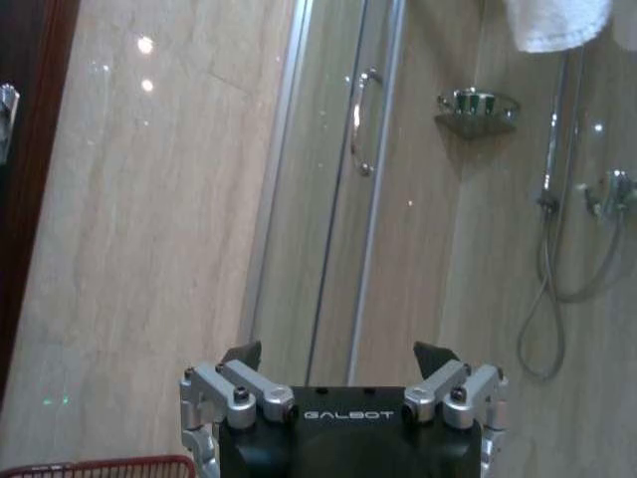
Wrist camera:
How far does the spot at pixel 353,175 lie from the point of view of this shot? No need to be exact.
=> approx. 630 mm
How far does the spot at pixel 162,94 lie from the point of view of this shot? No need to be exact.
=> approx. 836 mm
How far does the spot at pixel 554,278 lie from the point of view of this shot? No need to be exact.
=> approx. 1026 mm
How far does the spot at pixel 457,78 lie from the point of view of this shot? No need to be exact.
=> approx. 1363 mm
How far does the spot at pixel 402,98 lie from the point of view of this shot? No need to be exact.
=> approx. 1216 mm
